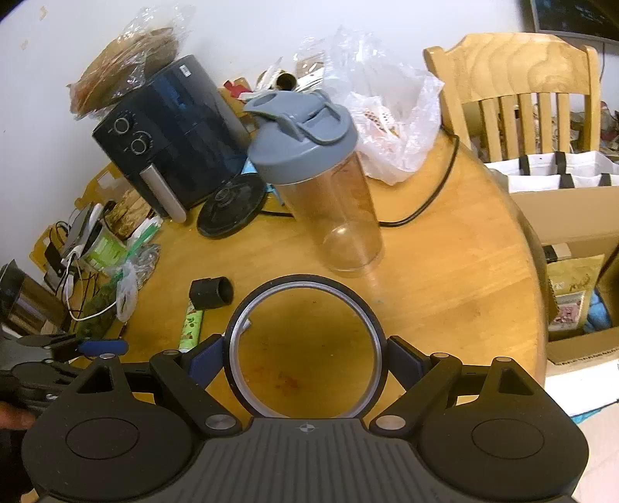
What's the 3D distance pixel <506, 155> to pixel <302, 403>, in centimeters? 56.2
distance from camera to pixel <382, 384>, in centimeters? 12.4
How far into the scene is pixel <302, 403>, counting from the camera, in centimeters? 26.4
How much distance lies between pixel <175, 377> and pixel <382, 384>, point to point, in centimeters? 9.2
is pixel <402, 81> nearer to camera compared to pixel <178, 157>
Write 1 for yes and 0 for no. 1
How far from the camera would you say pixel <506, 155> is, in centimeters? 43.9
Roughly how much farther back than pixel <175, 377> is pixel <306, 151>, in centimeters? 11.6
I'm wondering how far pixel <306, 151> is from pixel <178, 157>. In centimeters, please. 39.9
